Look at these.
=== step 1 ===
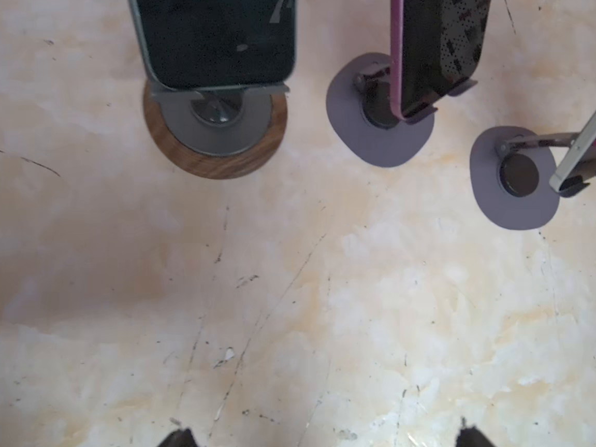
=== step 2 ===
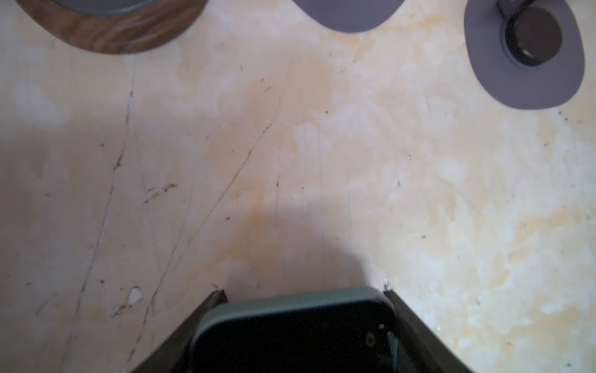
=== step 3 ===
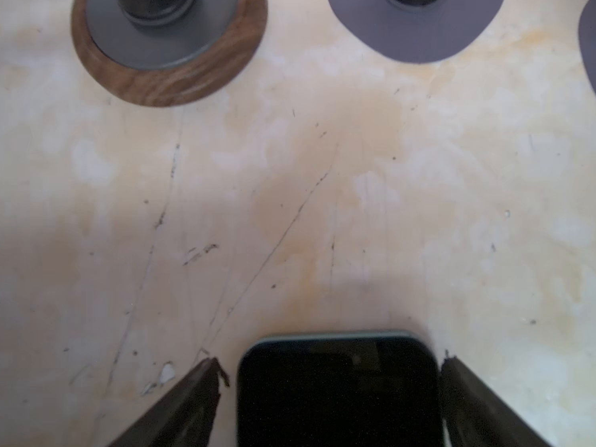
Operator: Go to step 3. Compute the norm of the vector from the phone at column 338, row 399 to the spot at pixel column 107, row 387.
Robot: 0.090 meters
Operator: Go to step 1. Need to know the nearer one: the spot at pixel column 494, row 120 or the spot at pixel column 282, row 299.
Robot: The closer one is the spot at pixel column 282, row 299.
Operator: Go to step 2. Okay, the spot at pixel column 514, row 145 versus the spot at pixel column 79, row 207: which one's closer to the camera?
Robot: Should be the spot at pixel column 79, row 207.
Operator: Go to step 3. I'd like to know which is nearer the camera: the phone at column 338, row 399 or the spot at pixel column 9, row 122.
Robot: Looks like the phone at column 338, row 399.
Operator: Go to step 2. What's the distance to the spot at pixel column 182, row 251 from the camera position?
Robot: Somewhere near 0.099 meters.
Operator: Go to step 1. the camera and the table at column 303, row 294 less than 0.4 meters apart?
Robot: Yes
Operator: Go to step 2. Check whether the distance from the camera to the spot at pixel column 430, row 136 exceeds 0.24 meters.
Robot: No
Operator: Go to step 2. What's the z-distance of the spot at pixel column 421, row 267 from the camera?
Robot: Approximately 0.113 meters.
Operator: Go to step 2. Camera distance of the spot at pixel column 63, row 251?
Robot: Its depth is about 0.093 meters.
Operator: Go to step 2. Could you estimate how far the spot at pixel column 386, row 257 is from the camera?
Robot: I'd say 0.111 meters.
